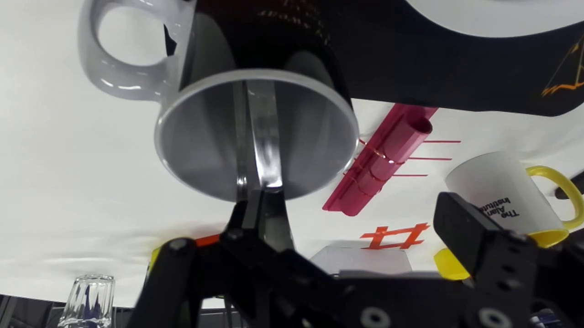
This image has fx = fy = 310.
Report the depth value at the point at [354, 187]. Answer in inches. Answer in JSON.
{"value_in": 13.8}

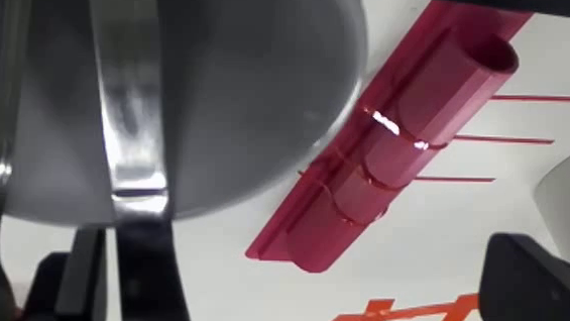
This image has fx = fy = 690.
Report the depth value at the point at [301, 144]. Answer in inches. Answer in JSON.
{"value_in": 5.4}

